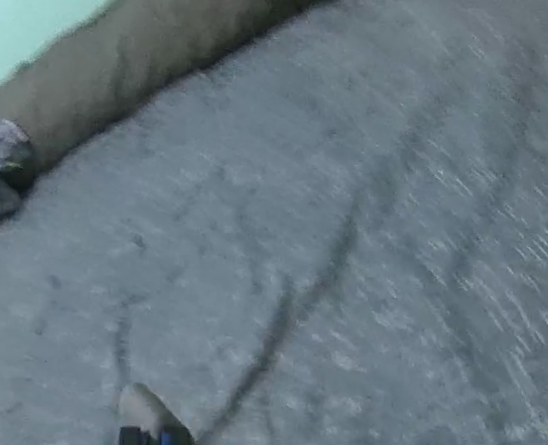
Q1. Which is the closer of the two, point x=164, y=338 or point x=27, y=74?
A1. point x=164, y=338

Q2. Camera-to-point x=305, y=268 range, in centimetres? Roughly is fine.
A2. 32

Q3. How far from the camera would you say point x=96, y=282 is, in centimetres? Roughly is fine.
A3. 45

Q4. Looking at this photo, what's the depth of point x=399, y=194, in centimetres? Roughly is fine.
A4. 33

